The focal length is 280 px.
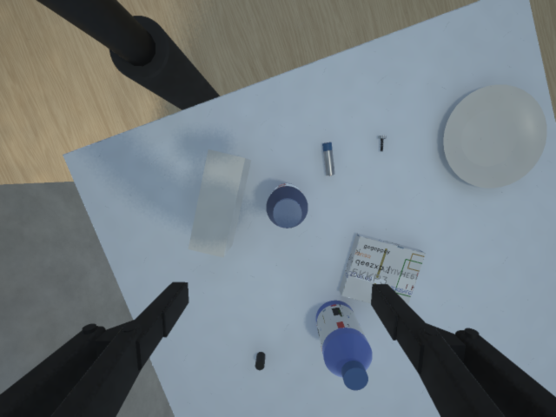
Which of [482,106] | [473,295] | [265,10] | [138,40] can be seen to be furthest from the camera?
[265,10]

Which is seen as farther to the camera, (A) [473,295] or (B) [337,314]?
(A) [473,295]

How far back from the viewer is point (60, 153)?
3.530 ft

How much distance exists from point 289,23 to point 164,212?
2.905ft

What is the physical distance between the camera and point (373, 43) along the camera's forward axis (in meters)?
0.417

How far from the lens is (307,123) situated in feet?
1.426

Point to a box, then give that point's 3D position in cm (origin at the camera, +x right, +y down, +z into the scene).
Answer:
[380, 268], at (16.2, 9.5, 43.8)

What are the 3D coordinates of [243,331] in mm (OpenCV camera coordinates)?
(-59, 213, 482)

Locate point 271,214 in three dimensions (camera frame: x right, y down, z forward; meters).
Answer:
(-0.008, 0.007, 0.324)

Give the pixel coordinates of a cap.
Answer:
(260, 360)

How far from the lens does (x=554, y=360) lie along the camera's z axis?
47.5 centimetres

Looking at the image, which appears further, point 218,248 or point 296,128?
point 296,128

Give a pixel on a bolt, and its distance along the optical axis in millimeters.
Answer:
[381, 142], 428 millimeters

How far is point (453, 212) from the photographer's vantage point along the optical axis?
44.7cm

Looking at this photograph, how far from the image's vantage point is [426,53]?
41.7 centimetres

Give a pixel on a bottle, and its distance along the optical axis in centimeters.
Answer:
(287, 207), 28.9 centimeters

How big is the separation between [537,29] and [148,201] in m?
1.382

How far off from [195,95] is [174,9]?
0.688m

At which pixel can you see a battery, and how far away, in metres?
(328, 159), 0.427 metres

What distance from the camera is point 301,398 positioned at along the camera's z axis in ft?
1.627

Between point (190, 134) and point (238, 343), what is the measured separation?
0.362 m

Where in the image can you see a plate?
(495, 135)

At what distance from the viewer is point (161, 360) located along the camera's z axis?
493 millimetres
